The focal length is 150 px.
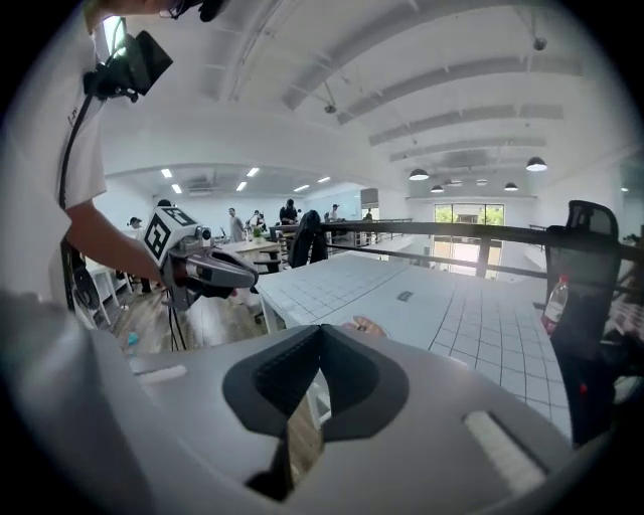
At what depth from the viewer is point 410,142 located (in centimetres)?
354.3

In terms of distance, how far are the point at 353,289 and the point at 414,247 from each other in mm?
6086

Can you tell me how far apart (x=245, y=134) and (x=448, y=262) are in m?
3.553

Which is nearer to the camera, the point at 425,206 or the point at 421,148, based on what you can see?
the point at 421,148

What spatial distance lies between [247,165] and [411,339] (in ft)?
10.684

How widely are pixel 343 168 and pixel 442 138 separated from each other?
3118 millimetres

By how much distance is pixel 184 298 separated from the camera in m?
0.192

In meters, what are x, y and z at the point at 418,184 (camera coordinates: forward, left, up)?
(4.988, -3.684, 2.591)

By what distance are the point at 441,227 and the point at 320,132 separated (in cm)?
372.9

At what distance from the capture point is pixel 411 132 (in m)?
3.073

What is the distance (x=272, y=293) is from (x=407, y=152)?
5668mm

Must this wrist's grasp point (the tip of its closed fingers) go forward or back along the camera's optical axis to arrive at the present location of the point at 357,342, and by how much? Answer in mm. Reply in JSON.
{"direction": "back", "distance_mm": 26}

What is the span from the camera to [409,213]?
5154 millimetres

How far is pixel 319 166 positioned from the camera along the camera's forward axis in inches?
131.07

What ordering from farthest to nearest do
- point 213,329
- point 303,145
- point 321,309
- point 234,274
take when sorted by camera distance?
point 303,145
point 213,329
point 321,309
point 234,274

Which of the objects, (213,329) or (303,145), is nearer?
(213,329)

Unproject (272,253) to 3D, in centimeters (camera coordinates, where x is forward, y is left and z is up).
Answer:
(210.5, 70.5, -2.5)

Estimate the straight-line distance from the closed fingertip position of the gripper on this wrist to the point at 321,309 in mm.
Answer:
438

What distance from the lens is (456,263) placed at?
0.767 meters

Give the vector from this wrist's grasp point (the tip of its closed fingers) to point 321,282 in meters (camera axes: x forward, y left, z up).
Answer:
(0.657, -0.005, -0.099)

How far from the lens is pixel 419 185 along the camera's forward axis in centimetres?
498.3

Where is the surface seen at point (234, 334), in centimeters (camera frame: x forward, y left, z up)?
(135.4, 90.7, -86.1)

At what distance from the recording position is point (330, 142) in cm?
334.4

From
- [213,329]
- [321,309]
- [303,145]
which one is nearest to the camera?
[321,309]

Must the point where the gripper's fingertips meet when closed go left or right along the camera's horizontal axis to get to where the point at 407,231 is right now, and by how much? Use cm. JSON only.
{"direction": "right", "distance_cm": 57.8}

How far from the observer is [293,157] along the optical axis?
2953mm

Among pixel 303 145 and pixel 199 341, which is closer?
pixel 199 341
